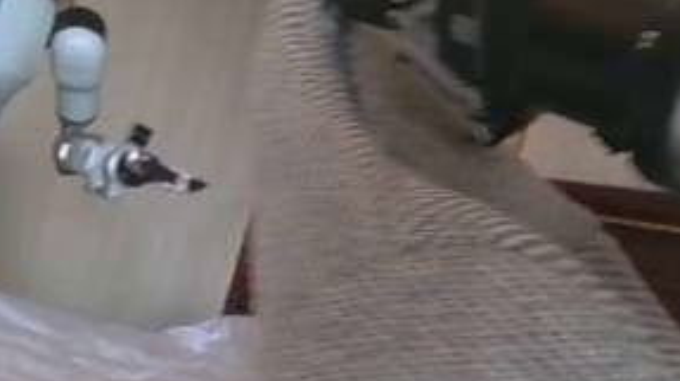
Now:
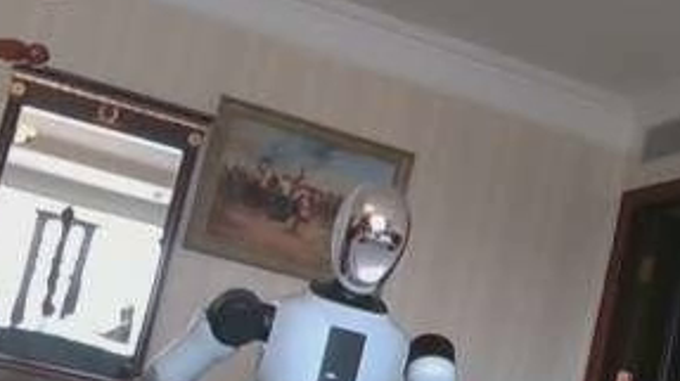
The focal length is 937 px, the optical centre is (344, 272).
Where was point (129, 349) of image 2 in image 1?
out of view
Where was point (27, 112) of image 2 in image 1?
out of view
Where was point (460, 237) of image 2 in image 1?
out of view
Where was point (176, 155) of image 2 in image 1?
out of view
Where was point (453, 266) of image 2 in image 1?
out of view
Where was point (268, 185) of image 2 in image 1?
out of view
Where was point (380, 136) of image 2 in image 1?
out of view
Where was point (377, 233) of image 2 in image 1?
out of view
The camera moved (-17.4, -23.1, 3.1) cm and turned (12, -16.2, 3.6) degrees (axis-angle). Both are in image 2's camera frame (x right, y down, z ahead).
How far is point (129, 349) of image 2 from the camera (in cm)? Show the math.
In image 1: out of view, so can't triangulate
Depth by eye ≈ 342.4 cm
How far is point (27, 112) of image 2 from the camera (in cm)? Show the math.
In image 1: out of view, so can't triangulate
Depth by eye ≈ 335.7 cm
